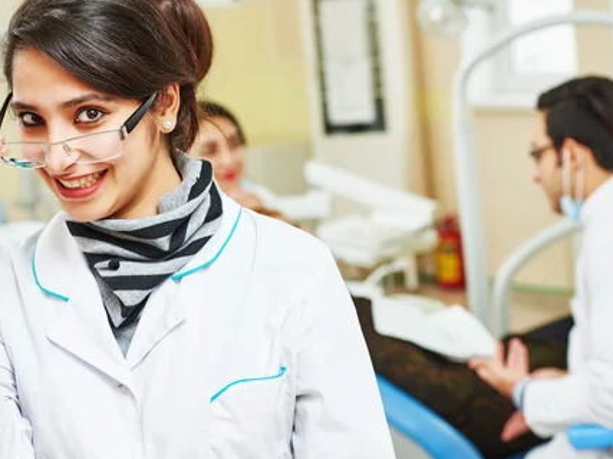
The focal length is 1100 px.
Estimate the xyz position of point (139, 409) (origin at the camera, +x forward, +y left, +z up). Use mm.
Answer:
(1228, 185, -201)

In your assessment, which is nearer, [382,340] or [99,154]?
[99,154]

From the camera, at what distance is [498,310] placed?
344cm

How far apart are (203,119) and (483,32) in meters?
4.68

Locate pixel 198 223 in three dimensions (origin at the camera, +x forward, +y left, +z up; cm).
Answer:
(129, 13, 1)

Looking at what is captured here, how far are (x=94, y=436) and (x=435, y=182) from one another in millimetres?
5351

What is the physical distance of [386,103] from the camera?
248 inches

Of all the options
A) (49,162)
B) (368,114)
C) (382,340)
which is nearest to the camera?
(49,162)

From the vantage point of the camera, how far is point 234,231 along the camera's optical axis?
4.31 ft

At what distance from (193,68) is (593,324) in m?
1.16

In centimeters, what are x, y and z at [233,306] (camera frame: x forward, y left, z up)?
(126, 8, -9)

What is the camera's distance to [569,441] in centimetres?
221

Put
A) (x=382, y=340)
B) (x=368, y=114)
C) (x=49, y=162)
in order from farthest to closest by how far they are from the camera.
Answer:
(x=368, y=114)
(x=382, y=340)
(x=49, y=162)

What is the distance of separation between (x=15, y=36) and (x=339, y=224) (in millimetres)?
3321

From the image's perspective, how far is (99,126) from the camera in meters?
1.20

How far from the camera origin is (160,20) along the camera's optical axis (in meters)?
1.23

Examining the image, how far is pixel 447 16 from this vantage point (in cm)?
284

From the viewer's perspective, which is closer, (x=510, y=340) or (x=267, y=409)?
(x=267, y=409)

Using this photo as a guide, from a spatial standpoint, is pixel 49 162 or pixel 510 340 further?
pixel 510 340

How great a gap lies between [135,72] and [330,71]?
5.30 m

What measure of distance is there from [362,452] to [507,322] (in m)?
2.31

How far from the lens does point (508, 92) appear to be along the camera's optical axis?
19.7 feet

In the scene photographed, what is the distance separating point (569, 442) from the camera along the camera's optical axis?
7.31ft
